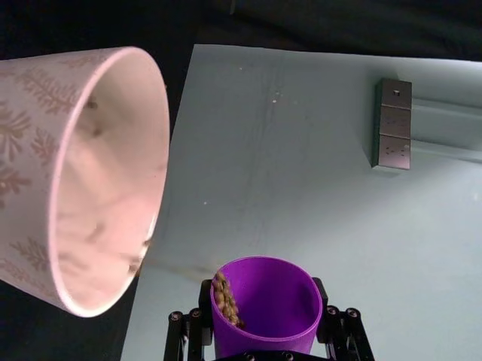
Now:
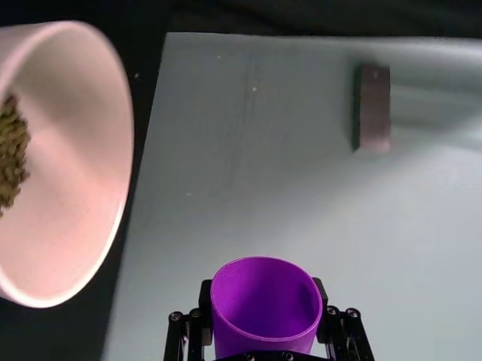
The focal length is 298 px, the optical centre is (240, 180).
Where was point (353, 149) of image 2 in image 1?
[372, 164]
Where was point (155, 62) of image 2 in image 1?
[182, 75]
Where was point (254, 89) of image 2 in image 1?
[274, 101]
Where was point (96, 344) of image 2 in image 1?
[112, 350]
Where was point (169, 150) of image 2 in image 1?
[188, 159]
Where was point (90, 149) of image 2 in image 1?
[129, 162]
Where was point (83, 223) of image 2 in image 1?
[120, 235]
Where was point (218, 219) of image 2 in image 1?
[234, 229]
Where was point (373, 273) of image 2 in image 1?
[389, 292]
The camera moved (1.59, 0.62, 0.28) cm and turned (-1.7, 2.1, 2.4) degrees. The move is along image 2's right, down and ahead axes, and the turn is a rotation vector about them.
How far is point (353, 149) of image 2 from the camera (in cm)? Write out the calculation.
Match in image 1: (372, 164)
Lens distortion: small
Without the rotation = (372, 164) rotated by (1.7, -2.1, -2.4) degrees = (358, 150)
Disparity in x = 358 - 353 = 5 px, too small to triangulate
Estimated depth ≈ 80.9 cm
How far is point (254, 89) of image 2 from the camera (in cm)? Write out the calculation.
Match in image 1: (274, 101)
Lens distortion: small
Without the rotation = (274, 101) rotated by (1.7, -2.1, -2.4) degrees = (260, 91)
Disparity in x = 260 - 254 = 6 px, too small to triangulate
Estimated depth ≈ 83.2 cm
